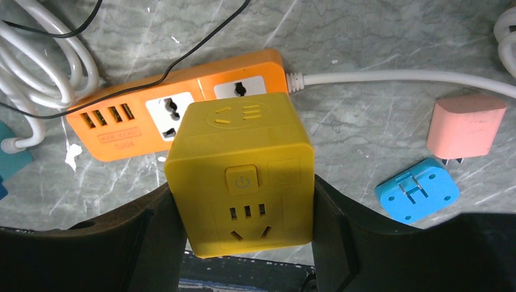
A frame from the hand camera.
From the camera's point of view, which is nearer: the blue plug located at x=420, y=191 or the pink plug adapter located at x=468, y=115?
the pink plug adapter
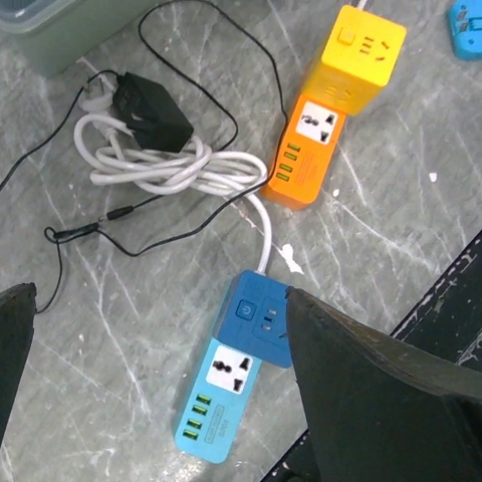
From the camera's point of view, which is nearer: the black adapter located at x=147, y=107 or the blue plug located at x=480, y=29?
the black adapter
